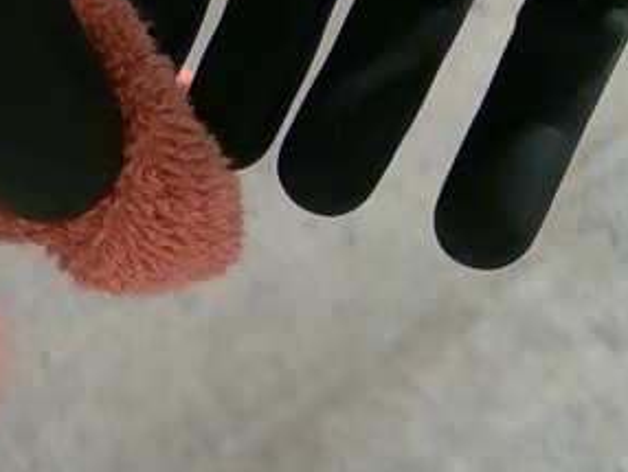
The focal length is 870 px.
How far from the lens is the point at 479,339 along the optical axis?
593mm

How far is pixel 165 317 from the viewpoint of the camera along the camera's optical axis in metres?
0.628

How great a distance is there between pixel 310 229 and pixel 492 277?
135 millimetres

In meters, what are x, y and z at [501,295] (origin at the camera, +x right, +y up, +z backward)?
(0.126, -0.040, -0.605)

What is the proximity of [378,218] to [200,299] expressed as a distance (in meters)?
0.144

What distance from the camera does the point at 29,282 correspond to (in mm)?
658

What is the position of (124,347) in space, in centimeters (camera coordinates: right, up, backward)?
(-13.8, -8.1, -62.0)

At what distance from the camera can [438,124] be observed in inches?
26.89

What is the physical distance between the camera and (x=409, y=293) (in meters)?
0.616

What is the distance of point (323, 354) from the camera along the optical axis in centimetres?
60.0

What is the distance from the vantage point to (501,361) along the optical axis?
23.04 inches

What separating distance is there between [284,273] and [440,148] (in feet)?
0.506

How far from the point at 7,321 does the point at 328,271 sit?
0.247 m

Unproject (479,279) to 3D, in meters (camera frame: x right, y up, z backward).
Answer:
(0.113, -0.030, -0.613)

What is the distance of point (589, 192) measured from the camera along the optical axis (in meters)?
0.637

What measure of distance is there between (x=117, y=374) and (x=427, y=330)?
8.65 inches

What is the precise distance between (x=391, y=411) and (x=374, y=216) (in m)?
0.149

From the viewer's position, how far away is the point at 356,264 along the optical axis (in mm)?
632
